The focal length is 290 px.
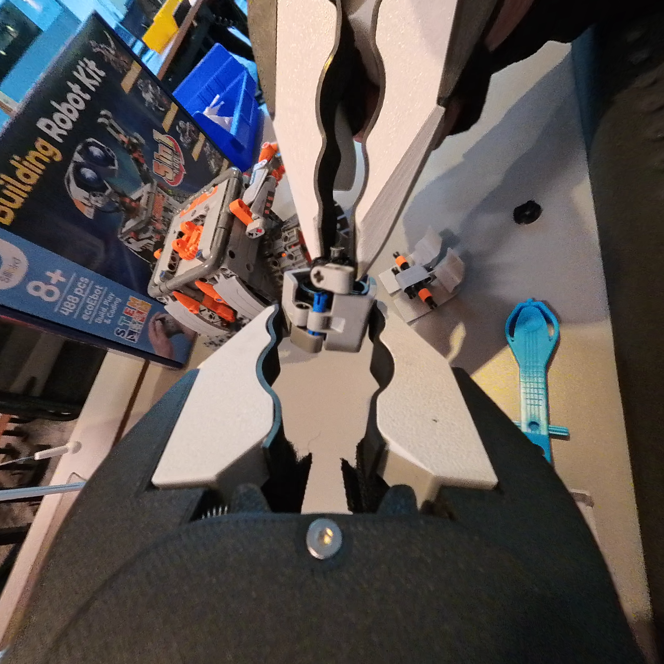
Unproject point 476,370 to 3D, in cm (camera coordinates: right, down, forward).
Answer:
(9.1, 2.5, 18.6)

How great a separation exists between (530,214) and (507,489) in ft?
0.669

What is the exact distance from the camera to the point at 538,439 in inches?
5.80

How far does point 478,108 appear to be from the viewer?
0.399 ft

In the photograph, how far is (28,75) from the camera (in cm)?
442.2

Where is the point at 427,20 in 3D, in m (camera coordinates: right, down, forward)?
(0.030, -0.098, 0.095)

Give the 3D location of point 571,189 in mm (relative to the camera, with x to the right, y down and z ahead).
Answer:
(158, -93, 198)

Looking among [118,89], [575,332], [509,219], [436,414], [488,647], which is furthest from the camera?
[118,89]

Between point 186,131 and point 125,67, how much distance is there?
77 mm

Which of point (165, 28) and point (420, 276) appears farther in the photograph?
point (165, 28)

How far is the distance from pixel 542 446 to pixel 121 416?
492mm

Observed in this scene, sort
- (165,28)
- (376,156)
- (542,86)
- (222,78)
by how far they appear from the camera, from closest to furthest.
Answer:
(376,156) < (542,86) < (222,78) < (165,28)

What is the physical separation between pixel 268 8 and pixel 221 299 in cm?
15.6

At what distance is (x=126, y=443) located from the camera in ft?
0.223

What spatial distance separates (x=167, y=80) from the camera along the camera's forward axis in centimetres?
181.2

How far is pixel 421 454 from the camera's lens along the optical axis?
0.067m

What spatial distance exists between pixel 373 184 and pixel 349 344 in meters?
0.061

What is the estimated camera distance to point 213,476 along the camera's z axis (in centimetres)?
6.1

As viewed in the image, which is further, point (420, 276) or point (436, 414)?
point (420, 276)

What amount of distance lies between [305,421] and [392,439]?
0.598 ft

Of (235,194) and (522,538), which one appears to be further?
(235,194)

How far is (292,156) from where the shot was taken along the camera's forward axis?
0.116 m

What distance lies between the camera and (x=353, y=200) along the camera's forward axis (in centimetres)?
31.6
